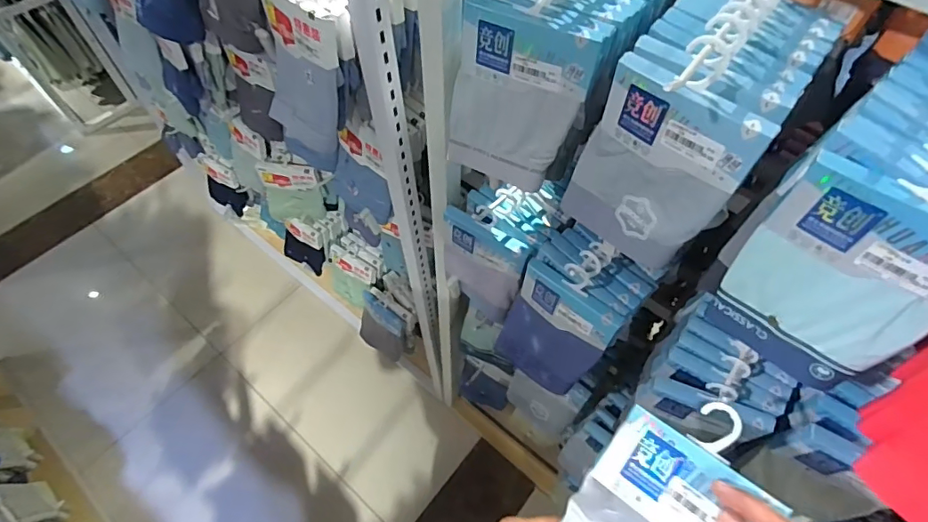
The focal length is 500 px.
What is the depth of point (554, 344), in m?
0.608
